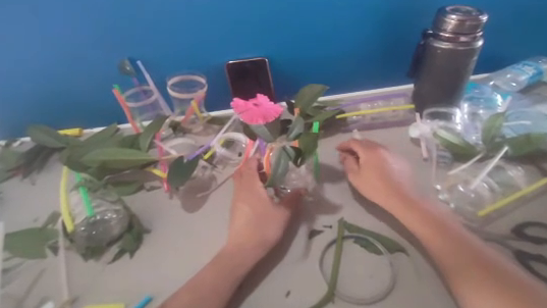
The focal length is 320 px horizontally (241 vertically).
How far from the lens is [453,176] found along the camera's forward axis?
0.439 m

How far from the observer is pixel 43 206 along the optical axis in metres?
0.549

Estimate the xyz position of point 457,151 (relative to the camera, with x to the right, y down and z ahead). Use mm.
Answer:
(279, -7, 502)

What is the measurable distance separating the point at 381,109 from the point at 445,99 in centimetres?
11.0

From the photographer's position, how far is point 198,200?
1.702ft

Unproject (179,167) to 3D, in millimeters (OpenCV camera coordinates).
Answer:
(-128, 19, 478)

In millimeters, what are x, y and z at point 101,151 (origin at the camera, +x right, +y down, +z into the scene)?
(-249, -9, 501)

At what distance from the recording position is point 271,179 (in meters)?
0.329

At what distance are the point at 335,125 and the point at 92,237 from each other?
0.407 m

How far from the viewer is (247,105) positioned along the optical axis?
31.1 cm

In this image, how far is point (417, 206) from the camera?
407mm

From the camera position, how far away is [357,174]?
44.1 centimetres

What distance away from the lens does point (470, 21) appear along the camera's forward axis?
1.315 ft

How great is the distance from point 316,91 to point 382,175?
162 millimetres

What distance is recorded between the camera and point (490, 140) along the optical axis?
0.510 metres
